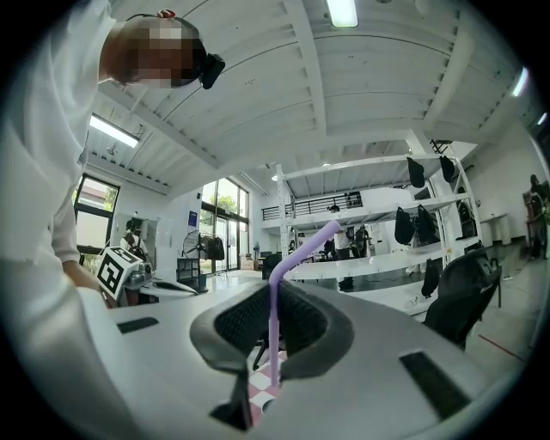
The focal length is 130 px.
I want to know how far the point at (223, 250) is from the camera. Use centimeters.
420 cm or so.
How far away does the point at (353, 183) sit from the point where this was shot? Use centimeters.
The point at (353, 183) sits about 127 cm away.
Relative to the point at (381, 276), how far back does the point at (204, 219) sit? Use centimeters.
About 187 cm.
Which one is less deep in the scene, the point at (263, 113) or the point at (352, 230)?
The point at (263, 113), by the look of it.
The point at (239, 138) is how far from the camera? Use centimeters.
The depth is 177 cm.
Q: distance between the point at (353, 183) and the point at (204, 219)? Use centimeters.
Around 456 cm, point to point.
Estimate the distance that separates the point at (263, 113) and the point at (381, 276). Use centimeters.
It comes to 403 cm.
